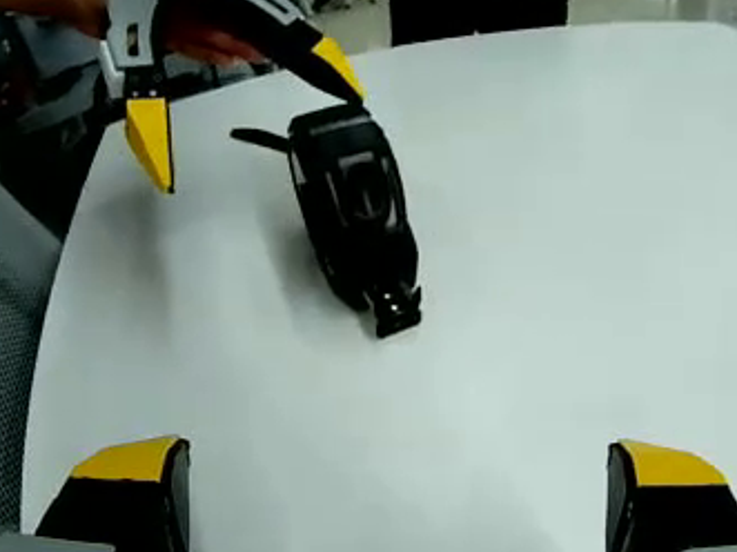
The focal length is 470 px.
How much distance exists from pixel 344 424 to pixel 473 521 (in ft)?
0.231

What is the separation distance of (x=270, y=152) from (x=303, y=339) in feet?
0.723

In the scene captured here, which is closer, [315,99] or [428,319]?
[428,319]

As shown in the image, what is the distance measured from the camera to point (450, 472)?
178 mm

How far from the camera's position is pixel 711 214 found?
262 mm

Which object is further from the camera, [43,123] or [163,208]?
[43,123]

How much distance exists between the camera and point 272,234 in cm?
31.0

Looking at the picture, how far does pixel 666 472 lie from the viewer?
0.082m

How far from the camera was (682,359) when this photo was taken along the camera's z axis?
0.192 m

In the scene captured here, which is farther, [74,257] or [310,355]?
[74,257]

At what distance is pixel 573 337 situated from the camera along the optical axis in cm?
21.7

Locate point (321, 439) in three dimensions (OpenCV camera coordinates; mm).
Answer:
(-21, 71, 196)

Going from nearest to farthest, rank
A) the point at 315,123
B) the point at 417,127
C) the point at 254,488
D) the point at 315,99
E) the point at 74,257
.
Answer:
the point at 254,488 → the point at 315,123 → the point at 74,257 → the point at 417,127 → the point at 315,99

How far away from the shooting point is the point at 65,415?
211 mm

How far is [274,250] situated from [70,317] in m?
0.149

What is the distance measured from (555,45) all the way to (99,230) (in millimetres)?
593

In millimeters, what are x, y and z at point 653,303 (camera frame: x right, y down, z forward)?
(152, 20, 221)

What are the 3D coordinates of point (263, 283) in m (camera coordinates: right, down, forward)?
(-0.062, 0.006, 0.276)

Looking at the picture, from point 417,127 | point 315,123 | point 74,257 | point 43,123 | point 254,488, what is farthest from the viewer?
point 43,123

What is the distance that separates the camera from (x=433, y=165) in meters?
0.351

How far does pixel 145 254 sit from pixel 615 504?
314 mm

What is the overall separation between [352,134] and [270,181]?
16.0cm

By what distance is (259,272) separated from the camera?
0.284 metres
